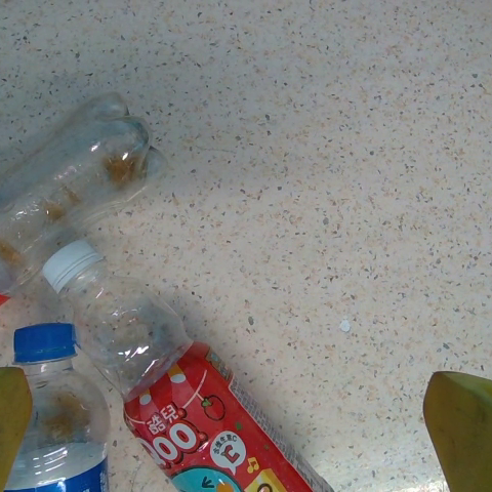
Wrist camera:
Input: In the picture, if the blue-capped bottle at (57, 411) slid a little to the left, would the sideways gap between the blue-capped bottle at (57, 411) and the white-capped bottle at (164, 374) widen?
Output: yes
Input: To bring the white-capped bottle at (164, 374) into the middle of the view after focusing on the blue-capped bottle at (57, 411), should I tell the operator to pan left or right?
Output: right
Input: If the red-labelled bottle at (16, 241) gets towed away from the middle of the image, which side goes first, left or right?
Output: left
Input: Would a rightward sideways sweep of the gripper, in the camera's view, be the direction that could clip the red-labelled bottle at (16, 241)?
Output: no
